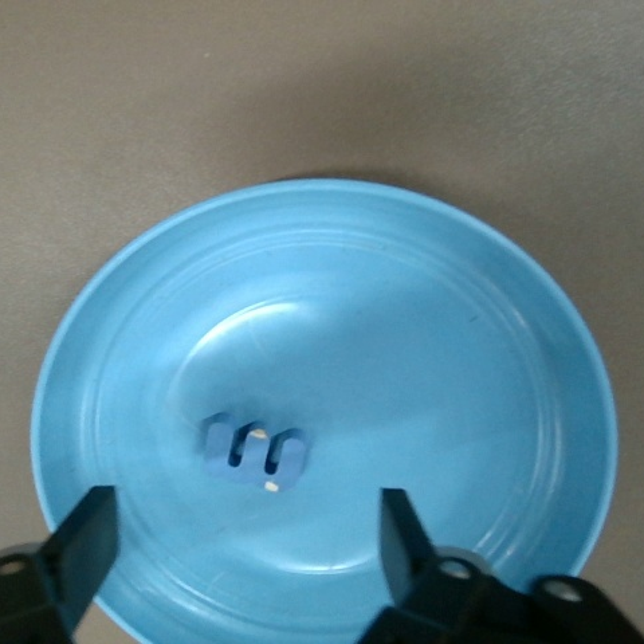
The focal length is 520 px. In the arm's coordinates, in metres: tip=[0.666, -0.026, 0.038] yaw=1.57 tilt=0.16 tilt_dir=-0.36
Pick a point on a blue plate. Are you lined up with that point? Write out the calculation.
Blue plate: pixel (409, 334)
Spot straight below the gripper: (257, 474)
Gap right in the picture ≈ 0.055 m
Gap up in the picture ≈ 0.052 m
Picture right, in the arm's axes = (cos(yaw), sin(yaw)) = (cos(1.57), sin(1.57)) = (0.001, 1.000)
Picture up, in the arm's axes = (-sin(yaw), cos(yaw)) = (-1.000, 0.001)
Move = gap right × picture right + gap up × picture up = 0.055 × (0.001, 1.000) + 0.052 × (-1.000, 0.001) = (-0.052, 0.055) m
Target = tip + move = (0.666, -0.026) + (-0.052, 0.055) = (0.614, 0.029) m
Distance to move = √((-0.052)² + 0.055²) = 0.076 m
Lined up (within 0.02 m)? 0.076 ≥ 0.02, so no
